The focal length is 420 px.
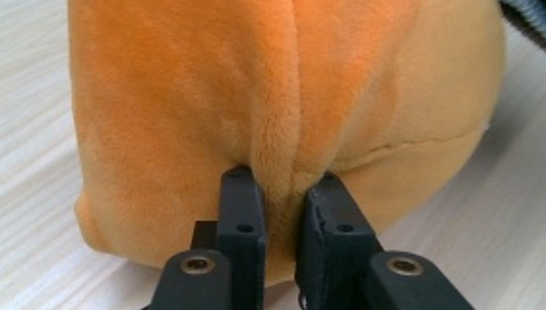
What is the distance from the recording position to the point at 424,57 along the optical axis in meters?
0.107

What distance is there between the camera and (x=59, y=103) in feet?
0.706

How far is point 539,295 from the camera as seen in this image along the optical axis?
6.06 inches

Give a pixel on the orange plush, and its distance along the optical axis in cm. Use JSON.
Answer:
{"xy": [219, 72], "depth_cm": 8.8}

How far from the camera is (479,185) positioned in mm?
189

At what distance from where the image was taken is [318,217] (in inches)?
3.26

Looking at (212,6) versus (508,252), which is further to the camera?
(508,252)

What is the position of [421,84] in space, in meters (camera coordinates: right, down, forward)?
(0.033, -0.016, 0.097)

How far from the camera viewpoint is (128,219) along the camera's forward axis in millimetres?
100

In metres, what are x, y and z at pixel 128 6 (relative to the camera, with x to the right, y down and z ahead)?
(-0.030, -0.030, 0.086)

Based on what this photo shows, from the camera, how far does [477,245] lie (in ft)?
0.549

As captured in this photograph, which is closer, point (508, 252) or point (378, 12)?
point (378, 12)

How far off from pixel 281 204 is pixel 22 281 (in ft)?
0.373

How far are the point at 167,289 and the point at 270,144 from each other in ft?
0.124

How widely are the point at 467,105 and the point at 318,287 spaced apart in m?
0.062

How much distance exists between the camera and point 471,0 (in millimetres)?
102

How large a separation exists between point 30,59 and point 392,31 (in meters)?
0.222

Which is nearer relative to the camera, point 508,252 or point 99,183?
point 99,183
